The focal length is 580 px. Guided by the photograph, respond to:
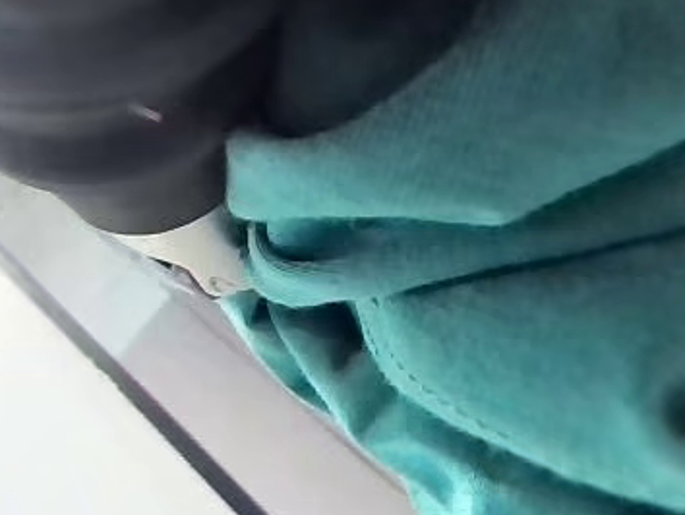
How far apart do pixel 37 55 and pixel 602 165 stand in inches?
2.50

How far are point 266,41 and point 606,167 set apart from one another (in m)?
0.043

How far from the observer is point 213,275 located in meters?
0.103

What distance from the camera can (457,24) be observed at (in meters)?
0.059

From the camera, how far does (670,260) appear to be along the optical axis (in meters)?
0.070

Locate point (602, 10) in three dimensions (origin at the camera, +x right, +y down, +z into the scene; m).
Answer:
(0.027, -0.026, 0.058)

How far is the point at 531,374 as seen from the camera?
75 mm

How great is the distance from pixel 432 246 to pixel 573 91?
0.025 meters

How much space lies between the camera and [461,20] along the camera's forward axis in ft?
0.193

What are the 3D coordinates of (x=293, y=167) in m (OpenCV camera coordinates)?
(-0.006, -0.011, 0.073)

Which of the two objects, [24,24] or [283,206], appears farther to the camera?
[283,206]

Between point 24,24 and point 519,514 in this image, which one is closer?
point 24,24

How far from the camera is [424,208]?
70 millimetres

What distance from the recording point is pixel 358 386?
10.3cm

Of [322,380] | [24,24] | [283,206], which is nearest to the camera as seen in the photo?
[24,24]

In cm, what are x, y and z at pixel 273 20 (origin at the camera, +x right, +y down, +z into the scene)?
(-0.8, -2.8, 6.7)

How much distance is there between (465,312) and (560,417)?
0.018 meters

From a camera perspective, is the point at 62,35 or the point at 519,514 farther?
the point at 519,514

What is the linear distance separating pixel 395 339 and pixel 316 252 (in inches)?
0.62

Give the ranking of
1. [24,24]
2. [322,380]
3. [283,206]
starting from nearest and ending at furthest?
[24,24]
[283,206]
[322,380]

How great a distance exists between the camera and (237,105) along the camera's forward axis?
7.6 centimetres

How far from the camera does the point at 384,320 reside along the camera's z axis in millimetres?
80

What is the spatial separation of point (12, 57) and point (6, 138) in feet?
0.060
